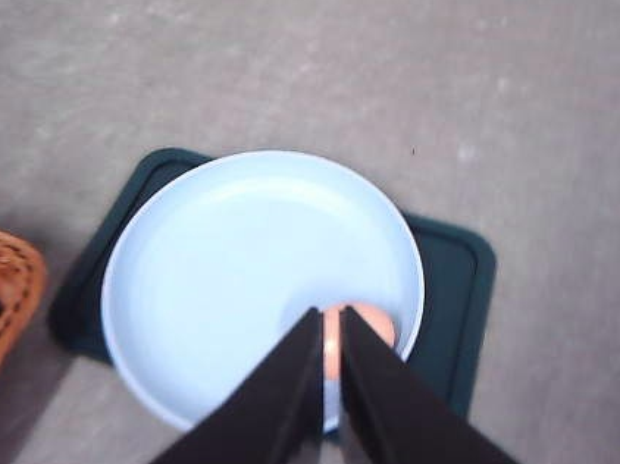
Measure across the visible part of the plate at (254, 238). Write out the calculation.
True size: about 19.7 cm
Edges: (105, 325), (407, 227)
Size in the image = sqrt((407 - 105)^2 + (325 - 227)^2) = 318 px
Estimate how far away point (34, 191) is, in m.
0.484
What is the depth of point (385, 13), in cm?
60.5
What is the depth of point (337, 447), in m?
0.389
